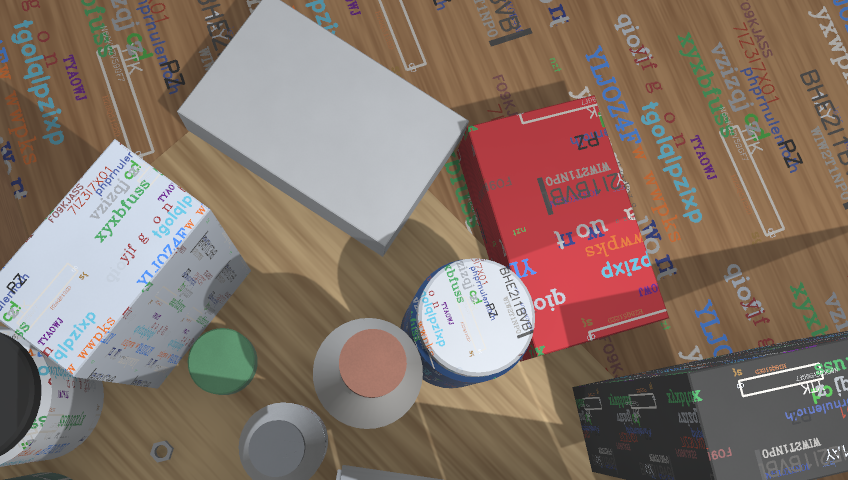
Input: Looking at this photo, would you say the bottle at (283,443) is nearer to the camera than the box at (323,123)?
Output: yep
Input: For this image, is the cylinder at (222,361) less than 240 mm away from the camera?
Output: nope
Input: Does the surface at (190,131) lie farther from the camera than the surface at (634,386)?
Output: yep
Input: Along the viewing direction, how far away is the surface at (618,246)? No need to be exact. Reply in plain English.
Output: Its depth is about 582 mm.
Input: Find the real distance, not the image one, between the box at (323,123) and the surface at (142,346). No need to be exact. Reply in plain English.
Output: That's roughly 201 mm.
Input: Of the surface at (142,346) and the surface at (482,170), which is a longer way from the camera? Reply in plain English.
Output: The surface at (482,170) sits farther back.
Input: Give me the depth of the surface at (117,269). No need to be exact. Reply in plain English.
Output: The camera is 424 mm from the surface at (117,269).
